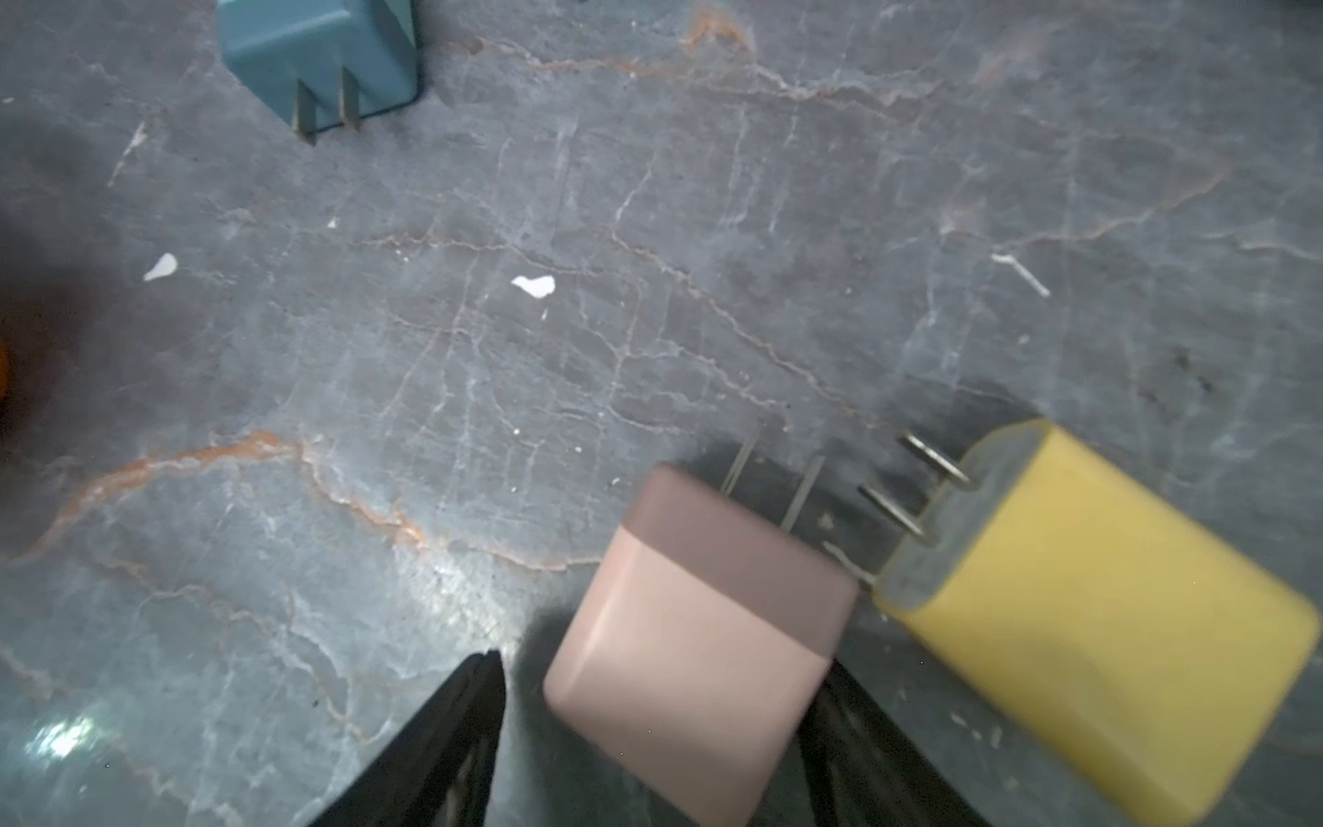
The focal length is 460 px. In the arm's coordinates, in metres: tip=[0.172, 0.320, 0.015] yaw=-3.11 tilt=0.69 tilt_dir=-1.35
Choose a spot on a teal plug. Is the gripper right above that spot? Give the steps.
Teal plug: pixel (322, 58)
Going straight down, the gripper lands at: (650, 675)
Gap right in the image ~ -0.084 m
Gap up in the image ~ 0.137 m
Image right, in the arm's axes = (cos(yaw), sin(yaw)) = (cos(-3.11), sin(-3.11)) = (-1.000, -0.032)
Image up, in the arm's axes = (-sin(yaw), cos(yaw)) = (0.032, -1.000)
Move = gap right * image right + gap up * image up = -0.084 * (-1.000, -0.032) + 0.137 * (0.032, -1.000) = (0.088, -0.134) m
Target = tip + move = (0.172, 0.320) + (0.088, -0.134) = (0.260, 0.186) m
Distance to move = sqrt(0.088**2 + (-0.134)**2) = 0.160 m
Lined up (within 0.02 m)? 0.160 >= 0.02, so no
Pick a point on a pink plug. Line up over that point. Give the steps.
Pink plug: pixel (701, 646)
Going straight down, the gripper lands at: (650, 675)
Gap right in the image ~ 0.011 m
Gap up in the image ~ 0.010 m
Image right, in the arm's axes = (cos(yaw), sin(yaw)) = (cos(-3.11), sin(-3.11)) = (-1.000, -0.032)
Image up, in the arm's axes = (-sin(yaw), cos(yaw)) = (0.032, -1.000)
Move = gap right * image right + gap up * image up = 0.011 * (-1.000, -0.032) + 0.010 * (0.032, -1.000) = (-0.011, -0.010) m
Target = tip + move = (0.172, 0.320) + (-0.011, -0.010) = (0.161, 0.310) m
Distance to move = sqrt((-0.011)**2 + (-0.010)**2) = 0.015 m
Lined up before the move (within 0.02 m)? 0.015 < 0.02, so yes
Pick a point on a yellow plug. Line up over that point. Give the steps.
Yellow plug: pixel (1095, 646)
Going straight down, the gripper lands at: (650, 675)
Gap right in the image ~ 0.069 m
Gap up in the image ~ 0.012 m
Image right, in the arm's axes = (cos(yaw), sin(yaw)) = (cos(-3.11), sin(-3.11)) = (-1.000, -0.032)
Image up, in the arm's axes = (-sin(yaw), cos(yaw)) = (0.032, -1.000)
Move = gap right * image right + gap up * image up = 0.069 * (-1.000, -0.032) + 0.012 * (0.032, -1.000) = (-0.069, -0.014) m
Target = tip + move = (0.172, 0.320) + (-0.069, -0.014) = (0.103, 0.306) m
Distance to move = sqrt((-0.069)**2 + (-0.014)**2) = 0.070 m
Lined up before the move (within 0.02 m)? 0.070 >= 0.02, so no
